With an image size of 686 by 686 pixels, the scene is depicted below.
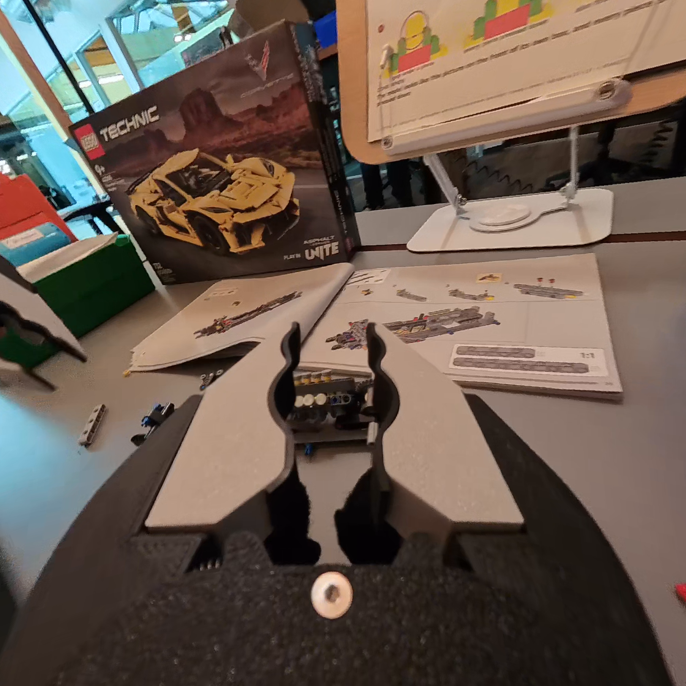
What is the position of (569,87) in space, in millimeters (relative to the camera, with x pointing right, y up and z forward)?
(187, 211, 298)

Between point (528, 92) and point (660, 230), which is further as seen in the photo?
point (660, 230)

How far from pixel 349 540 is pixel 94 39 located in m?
7.25

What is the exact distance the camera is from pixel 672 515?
15.7 centimetres

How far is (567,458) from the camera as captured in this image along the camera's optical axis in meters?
0.19

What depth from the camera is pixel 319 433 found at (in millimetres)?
243

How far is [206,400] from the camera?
0.09 meters

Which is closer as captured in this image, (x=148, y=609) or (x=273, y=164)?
(x=148, y=609)

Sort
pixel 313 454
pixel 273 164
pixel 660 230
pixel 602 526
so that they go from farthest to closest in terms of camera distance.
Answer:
pixel 273 164, pixel 660 230, pixel 313 454, pixel 602 526

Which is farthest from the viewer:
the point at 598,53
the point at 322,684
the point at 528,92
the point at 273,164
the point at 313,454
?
the point at 273,164

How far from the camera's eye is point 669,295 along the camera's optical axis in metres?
0.27

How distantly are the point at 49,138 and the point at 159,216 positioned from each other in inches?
251.55

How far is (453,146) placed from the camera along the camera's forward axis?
14.30 inches

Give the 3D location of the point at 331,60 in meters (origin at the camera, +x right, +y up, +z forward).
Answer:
(-0.056, 1.260, 1.599)

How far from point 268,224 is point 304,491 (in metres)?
0.40

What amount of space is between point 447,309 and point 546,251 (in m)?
0.14

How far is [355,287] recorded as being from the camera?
42.0cm

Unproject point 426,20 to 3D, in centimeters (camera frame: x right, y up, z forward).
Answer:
(8.1, 31.3, 35.1)

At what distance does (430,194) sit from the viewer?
165.2 cm

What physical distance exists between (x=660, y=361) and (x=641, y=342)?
0.068 feet

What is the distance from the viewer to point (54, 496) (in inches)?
10.72

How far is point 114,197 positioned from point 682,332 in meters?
0.72

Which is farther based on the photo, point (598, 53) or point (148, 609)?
point (598, 53)
